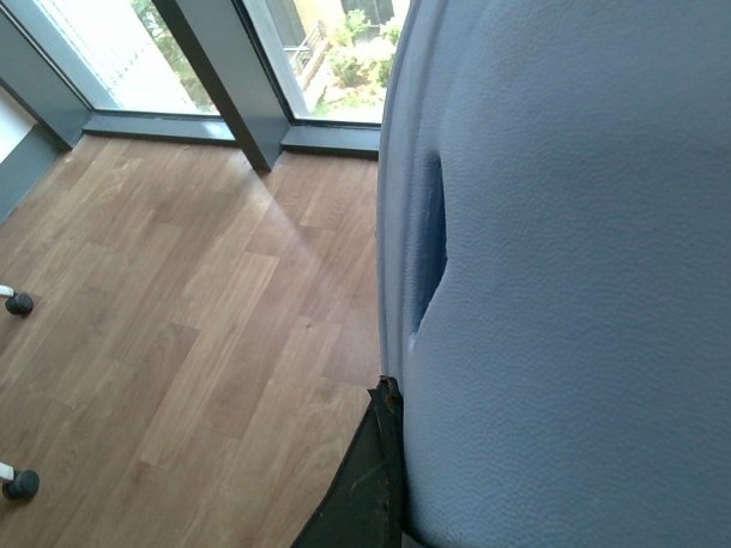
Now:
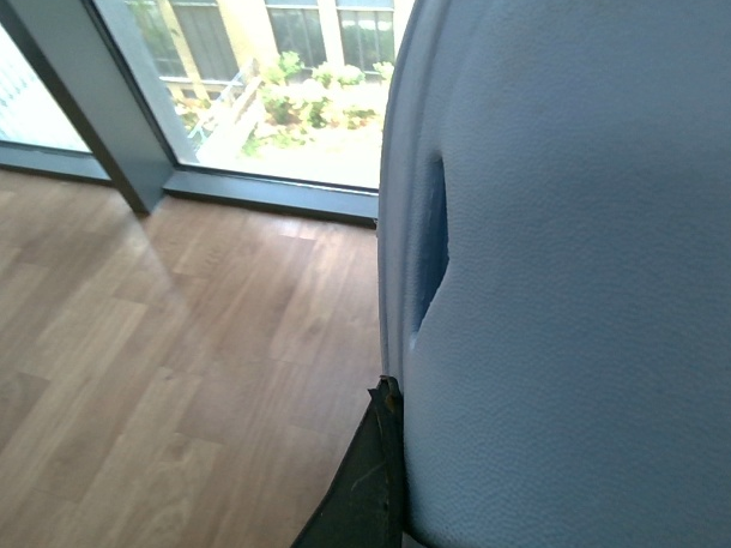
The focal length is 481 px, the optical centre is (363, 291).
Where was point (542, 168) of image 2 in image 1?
moved
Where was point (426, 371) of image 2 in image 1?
on the gripper
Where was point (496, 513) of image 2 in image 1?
on the gripper
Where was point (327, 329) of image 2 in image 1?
hidden
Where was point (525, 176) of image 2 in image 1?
moved
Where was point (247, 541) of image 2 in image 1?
hidden
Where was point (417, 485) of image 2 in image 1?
on the gripper
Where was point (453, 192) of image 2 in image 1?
on the gripper
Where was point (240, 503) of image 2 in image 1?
hidden
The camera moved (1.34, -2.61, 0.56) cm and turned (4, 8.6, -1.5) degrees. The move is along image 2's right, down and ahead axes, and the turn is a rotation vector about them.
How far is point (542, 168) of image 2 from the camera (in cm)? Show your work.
Match in image 1: it moved, so can't triangulate
Estimated depth ≈ 6.2 cm
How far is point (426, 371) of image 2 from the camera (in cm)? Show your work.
Match in image 1: it moves with the camera, so can't triangulate
Estimated depth ≈ 7.5 cm
